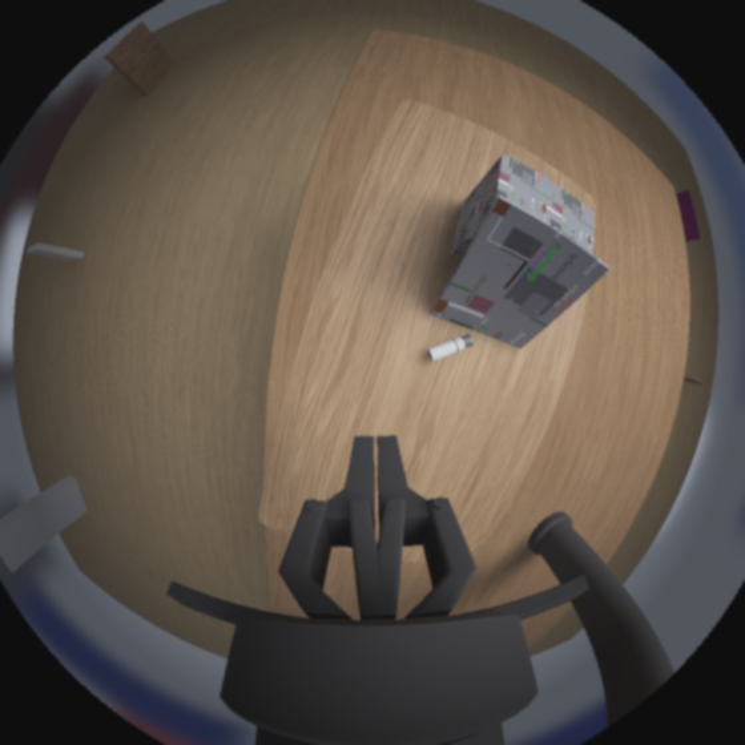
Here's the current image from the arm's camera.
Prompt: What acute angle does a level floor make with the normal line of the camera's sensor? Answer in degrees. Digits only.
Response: 81

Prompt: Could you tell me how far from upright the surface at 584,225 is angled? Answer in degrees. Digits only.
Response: 90

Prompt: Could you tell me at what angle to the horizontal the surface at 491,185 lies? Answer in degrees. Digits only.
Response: 90

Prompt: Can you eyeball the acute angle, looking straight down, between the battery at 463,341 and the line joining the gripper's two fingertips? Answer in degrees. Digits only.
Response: 20

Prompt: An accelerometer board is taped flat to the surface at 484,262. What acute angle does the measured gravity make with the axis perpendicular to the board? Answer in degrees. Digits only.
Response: 56

